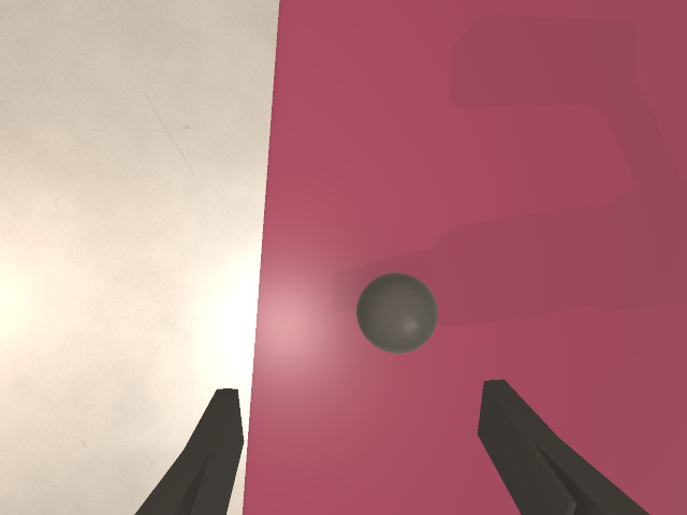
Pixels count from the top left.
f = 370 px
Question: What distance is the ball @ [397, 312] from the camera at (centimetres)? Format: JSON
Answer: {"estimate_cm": 16.6}

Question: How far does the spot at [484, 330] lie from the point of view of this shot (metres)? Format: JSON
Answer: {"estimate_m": 0.234}

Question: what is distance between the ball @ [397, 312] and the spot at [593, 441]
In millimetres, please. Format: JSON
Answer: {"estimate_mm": 231}

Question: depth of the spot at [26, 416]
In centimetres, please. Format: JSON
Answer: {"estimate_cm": 14.8}

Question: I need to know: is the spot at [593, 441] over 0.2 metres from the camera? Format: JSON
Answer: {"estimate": true}

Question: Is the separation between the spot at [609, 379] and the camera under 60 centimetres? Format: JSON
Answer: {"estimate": true}

